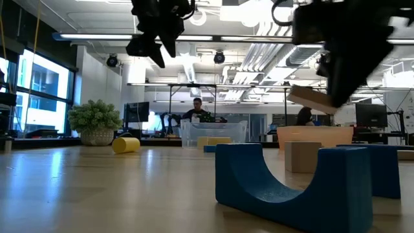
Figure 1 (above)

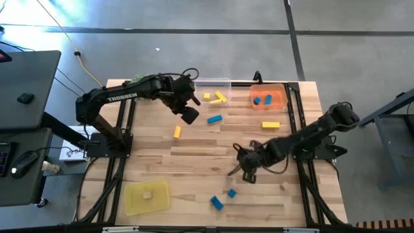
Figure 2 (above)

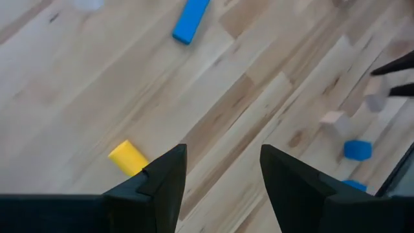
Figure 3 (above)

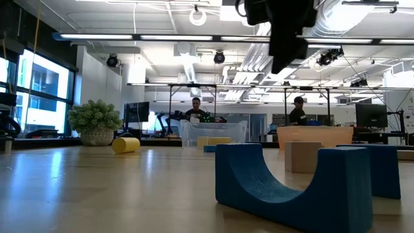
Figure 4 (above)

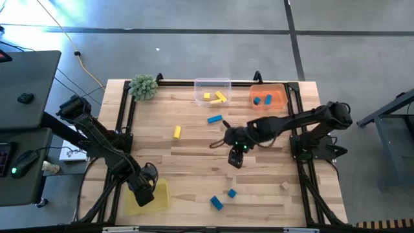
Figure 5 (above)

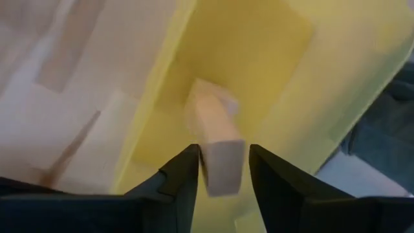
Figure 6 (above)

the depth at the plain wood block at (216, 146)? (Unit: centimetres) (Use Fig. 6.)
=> 9.1
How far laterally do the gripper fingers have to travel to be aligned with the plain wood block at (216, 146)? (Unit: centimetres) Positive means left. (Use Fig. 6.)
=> 0.6
